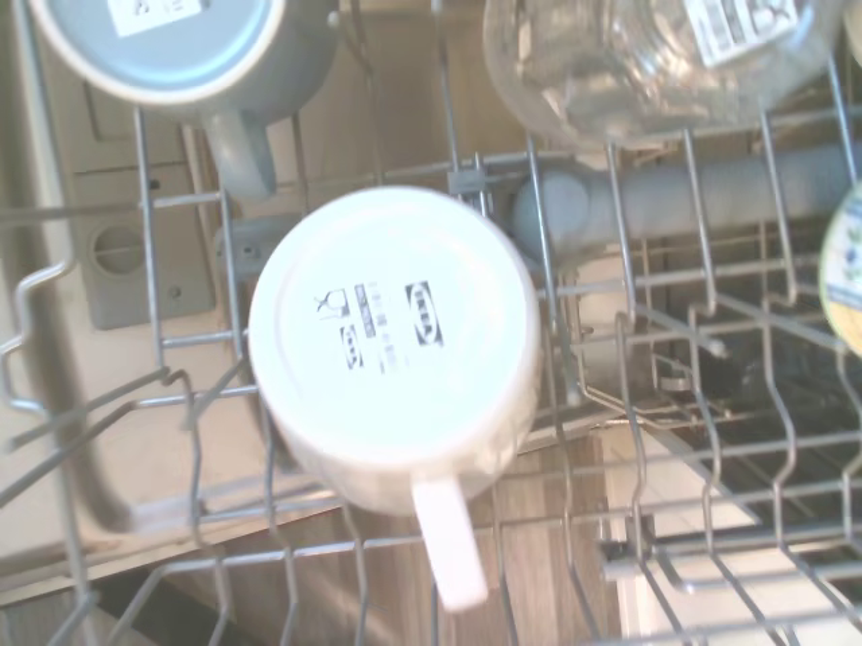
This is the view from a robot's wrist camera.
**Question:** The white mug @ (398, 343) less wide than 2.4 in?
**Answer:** no

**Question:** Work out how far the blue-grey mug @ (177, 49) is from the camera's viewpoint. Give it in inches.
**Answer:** 9.5

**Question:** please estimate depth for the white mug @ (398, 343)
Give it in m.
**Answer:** 0.234

